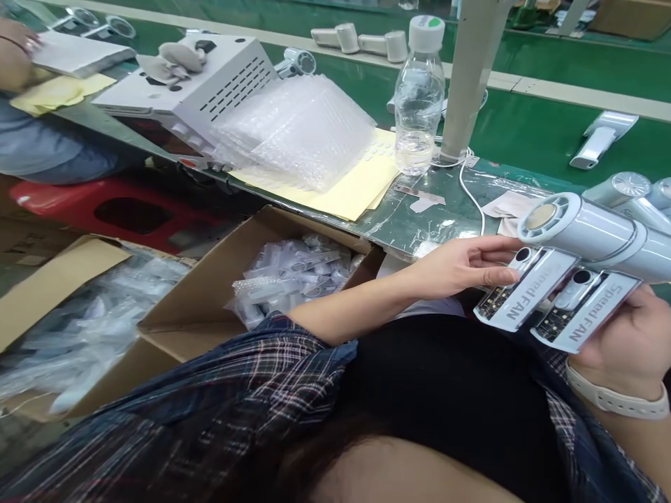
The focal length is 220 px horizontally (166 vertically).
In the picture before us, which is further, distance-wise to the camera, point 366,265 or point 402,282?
point 366,265

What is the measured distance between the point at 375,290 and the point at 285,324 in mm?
130

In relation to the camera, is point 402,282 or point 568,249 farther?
point 402,282

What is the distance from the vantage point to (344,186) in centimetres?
40.8

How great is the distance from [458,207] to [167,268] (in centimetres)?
112.8

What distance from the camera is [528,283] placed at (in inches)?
5.43

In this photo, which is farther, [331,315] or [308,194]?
[308,194]

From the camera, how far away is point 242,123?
40.8cm

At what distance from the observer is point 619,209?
8.11 inches

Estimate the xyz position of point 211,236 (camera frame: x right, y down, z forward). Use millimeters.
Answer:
(-669, -114, 1556)

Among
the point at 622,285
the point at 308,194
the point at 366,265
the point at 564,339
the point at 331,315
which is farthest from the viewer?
the point at 366,265

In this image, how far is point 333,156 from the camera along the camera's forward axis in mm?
414

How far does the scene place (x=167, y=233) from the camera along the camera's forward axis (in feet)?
5.38

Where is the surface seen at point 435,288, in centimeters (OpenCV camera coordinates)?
(8.8, 4.5, 18.1)

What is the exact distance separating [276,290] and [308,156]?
25.72 inches

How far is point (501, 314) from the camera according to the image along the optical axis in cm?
15.3

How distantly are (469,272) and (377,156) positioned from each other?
363 millimetres

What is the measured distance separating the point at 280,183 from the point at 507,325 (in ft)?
1.48

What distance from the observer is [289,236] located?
0.99m

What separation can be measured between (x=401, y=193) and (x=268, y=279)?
684 millimetres

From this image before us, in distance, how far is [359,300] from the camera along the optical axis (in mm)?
243

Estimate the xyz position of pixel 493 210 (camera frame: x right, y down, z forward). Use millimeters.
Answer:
(250, -88, 295)

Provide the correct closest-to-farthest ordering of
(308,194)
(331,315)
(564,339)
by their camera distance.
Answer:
1. (564,339)
2. (331,315)
3. (308,194)
